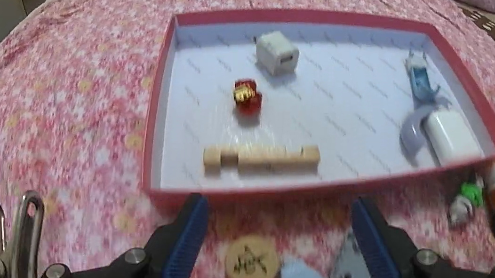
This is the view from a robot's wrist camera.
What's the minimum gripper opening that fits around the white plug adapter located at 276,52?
roughly 3.8 centimetres
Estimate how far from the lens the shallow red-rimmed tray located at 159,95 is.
roughly 19.6 centimetres
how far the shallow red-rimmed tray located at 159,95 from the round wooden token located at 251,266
roughly 13.2 centimetres
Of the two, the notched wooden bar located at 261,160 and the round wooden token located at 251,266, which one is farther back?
the notched wooden bar
